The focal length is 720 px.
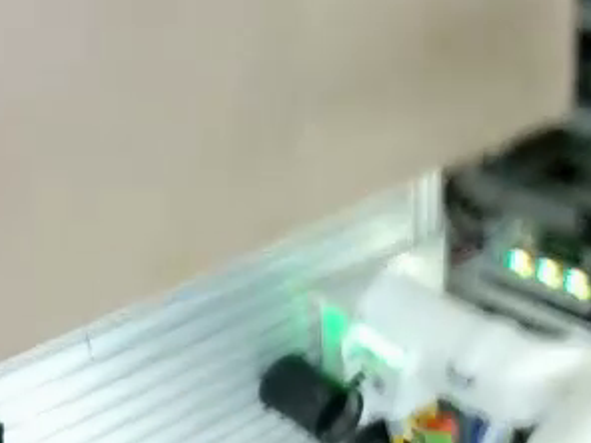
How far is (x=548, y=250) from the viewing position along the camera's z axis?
2492 mm

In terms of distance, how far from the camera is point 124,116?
473mm

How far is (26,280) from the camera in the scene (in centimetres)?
45.2

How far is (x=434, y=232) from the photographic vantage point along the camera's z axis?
100.6 cm

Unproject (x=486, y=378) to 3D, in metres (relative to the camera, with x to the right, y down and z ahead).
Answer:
(0.220, 0.173, 0.791)

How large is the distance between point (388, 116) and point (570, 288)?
2.052 metres

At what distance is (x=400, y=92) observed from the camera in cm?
65.5

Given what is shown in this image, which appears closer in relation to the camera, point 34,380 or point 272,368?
point 34,380

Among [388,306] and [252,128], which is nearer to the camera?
[252,128]

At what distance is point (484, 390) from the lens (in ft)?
2.598

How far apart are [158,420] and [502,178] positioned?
1613 millimetres

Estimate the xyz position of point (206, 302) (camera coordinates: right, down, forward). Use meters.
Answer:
(-0.094, 0.086, 0.765)

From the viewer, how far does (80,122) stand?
1.480ft

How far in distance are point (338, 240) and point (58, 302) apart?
1.499ft

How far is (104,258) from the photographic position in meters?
0.490

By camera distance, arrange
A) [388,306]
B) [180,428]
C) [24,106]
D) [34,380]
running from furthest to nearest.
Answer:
[388,306] → [180,428] → [34,380] → [24,106]

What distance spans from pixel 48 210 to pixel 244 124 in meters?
0.166

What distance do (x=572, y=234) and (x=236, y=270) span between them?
56.76 inches

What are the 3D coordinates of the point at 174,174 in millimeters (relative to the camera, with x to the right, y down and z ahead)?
(-86, -34, 513)

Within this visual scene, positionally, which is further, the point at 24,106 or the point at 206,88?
the point at 206,88

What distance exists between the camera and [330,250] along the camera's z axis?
2.864ft

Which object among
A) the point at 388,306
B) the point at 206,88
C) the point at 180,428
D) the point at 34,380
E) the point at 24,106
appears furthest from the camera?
the point at 388,306

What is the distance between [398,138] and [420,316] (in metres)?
0.289
